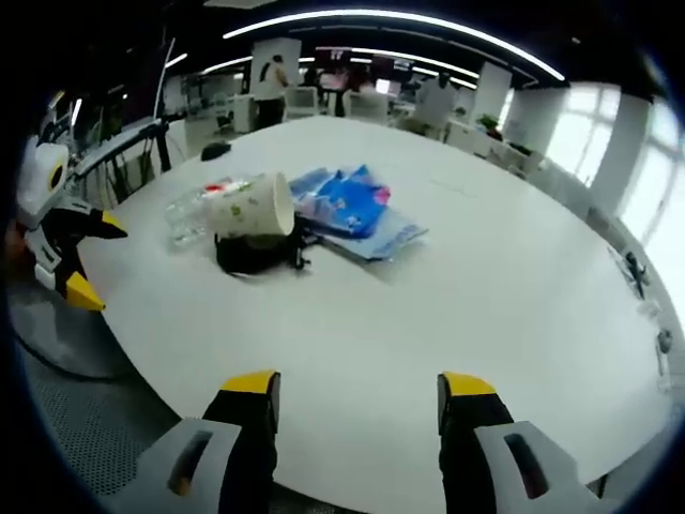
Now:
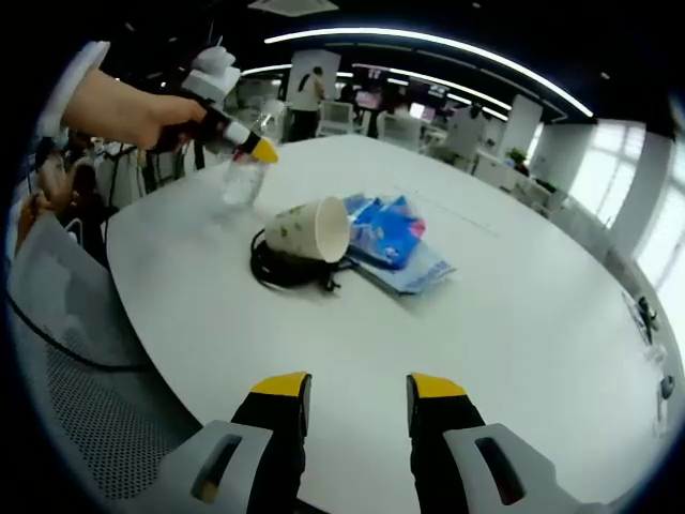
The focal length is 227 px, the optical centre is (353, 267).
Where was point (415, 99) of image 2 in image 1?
[380, 75]
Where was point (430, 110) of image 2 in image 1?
[396, 85]
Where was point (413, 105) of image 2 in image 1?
[379, 81]
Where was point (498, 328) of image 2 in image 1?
[480, 288]
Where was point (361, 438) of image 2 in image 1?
[342, 418]
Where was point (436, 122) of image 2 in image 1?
[403, 96]
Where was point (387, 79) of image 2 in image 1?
[350, 59]
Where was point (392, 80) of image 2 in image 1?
[355, 60]
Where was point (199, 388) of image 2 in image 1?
[178, 385]
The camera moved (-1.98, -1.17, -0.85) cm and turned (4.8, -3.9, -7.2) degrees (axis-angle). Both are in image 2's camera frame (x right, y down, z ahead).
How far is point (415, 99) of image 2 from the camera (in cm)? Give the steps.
In image 1: (380, 75)
Lens distortion: too large to triangulate
Depth ≈ 250.9 cm
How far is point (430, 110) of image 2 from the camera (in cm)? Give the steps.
In image 1: (396, 85)
Lens distortion: too large to triangulate
Depth ≈ 259.0 cm
